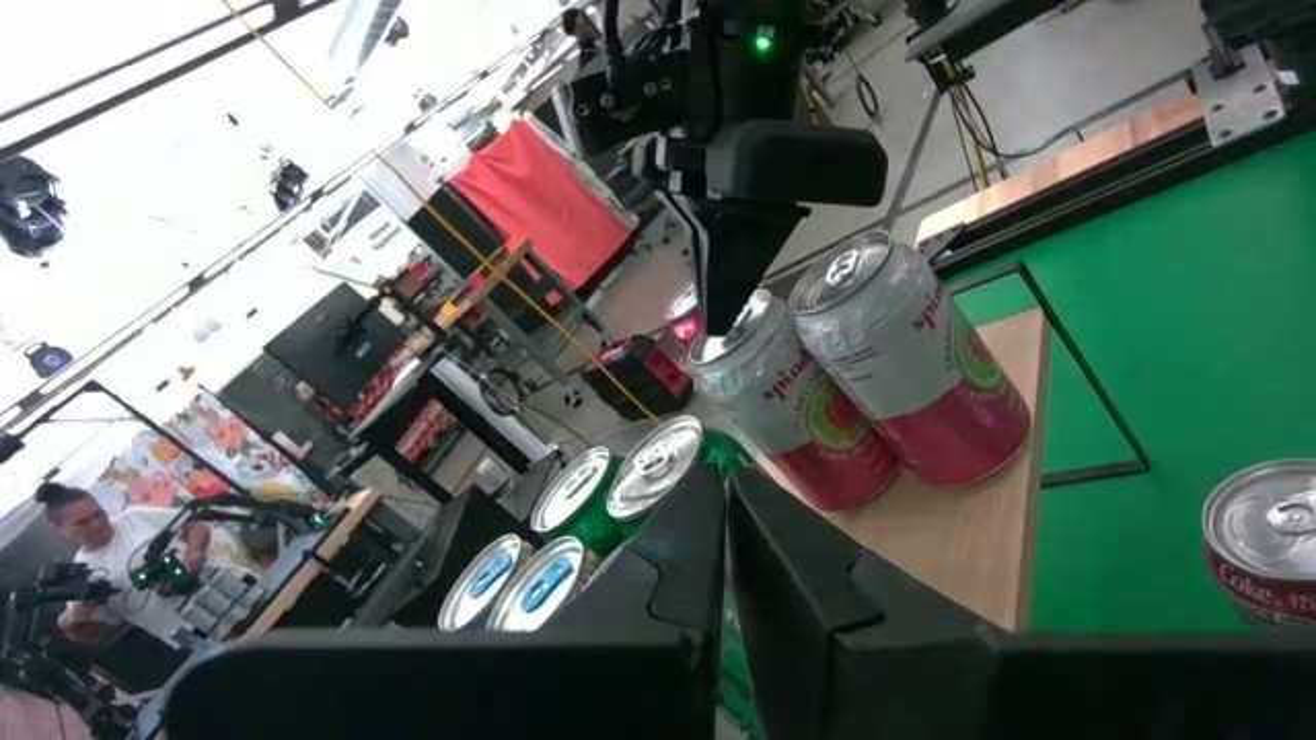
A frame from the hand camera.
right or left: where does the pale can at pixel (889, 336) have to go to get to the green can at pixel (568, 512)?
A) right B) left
B
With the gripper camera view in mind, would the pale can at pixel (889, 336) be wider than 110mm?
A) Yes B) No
B
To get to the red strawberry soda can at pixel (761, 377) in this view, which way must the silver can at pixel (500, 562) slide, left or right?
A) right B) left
A
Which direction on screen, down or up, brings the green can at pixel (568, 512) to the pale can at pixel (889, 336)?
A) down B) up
B
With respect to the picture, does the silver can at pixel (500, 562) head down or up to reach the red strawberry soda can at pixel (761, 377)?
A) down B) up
B
